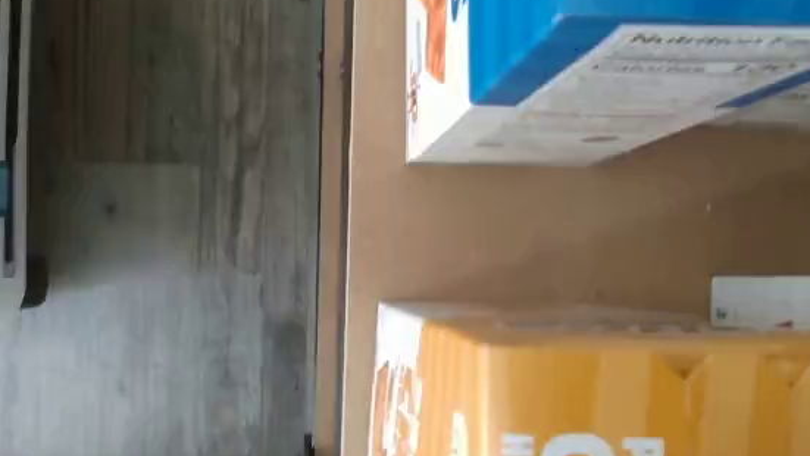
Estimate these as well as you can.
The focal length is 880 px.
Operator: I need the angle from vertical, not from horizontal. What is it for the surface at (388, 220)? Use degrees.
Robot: ~90°
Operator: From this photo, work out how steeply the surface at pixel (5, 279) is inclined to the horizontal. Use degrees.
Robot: ~87°
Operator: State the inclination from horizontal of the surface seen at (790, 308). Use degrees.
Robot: ~89°
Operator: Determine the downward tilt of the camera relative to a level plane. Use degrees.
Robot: ~85°
